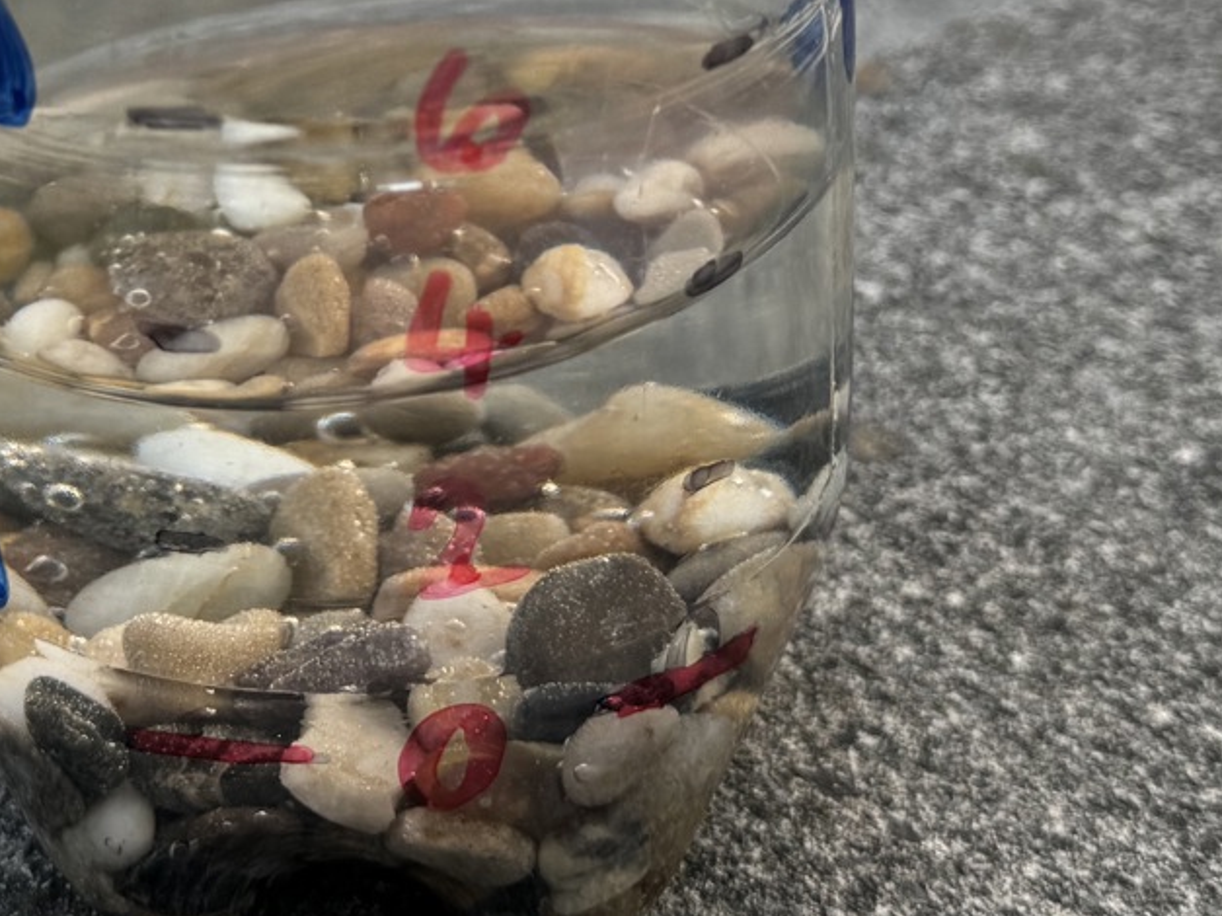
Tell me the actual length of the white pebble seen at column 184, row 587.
0.020 m.
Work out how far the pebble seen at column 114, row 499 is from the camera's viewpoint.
0.332 m.
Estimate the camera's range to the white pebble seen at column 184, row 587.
0.326 m.
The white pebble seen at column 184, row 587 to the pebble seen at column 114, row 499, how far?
0.012 m.
